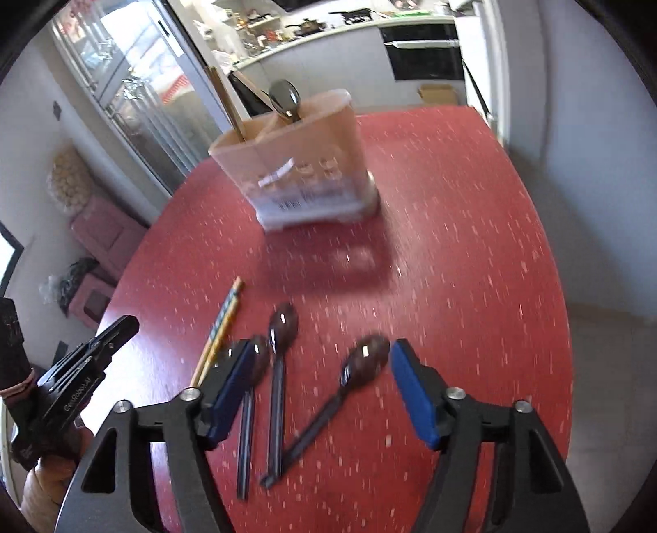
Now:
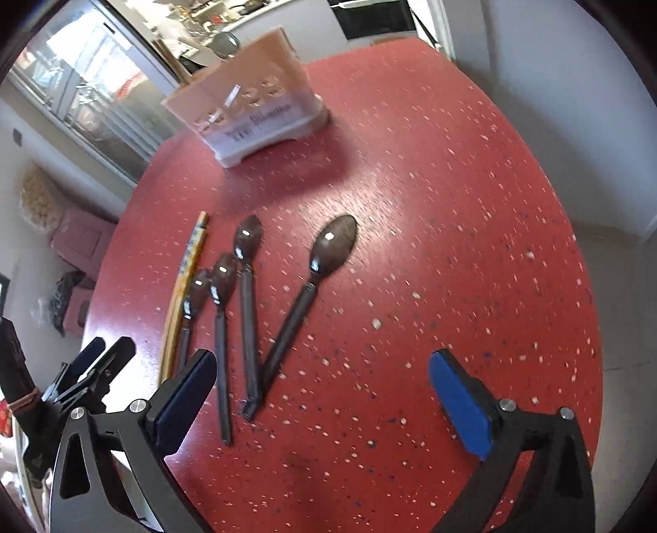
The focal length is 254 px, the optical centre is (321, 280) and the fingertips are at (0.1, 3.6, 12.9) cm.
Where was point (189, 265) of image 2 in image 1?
[220, 333]
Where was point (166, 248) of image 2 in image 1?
[195, 299]
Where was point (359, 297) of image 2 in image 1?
[378, 416]
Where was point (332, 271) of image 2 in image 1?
[359, 387]
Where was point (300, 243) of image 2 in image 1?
[334, 351]
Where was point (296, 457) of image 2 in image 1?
[301, 523]
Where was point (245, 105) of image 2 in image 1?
[297, 179]
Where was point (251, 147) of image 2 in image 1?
[295, 219]
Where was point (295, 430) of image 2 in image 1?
[304, 504]
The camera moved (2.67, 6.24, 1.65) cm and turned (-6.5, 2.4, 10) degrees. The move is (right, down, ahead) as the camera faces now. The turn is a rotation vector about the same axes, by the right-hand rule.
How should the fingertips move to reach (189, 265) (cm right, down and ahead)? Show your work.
In image 1: (220, 333)
Lens distortion: too large to triangulate
Depth by eye ≈ 23.6 cm
Right of the camera ≈ -13.7 cm
Down from the camera ≈ -1.5 cm
From the fingertips = (right, down, depth) − fingertips = (-13.7, -1.5, 23.6) − (0.1, 3.6, 12.9) = (-13.8, -5.1, 10.7) cm
Between the fingers? no
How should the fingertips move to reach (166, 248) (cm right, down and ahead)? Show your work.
In image 1: (195, 299)
Lens distortion: too large to triangulate
Depth by eye ≈ 28.6 cm
Right of the camera ≈ -20.4 cm
Down from the camera ≈ -4.1 cm
From the fingertips = (right, down, depth) − fingertips = (-20.4, -4.1, 28.6) − (0.1, 3.6, 12.9) = (-20.5, -7.7, 15.7) cm
Between the fingers? no
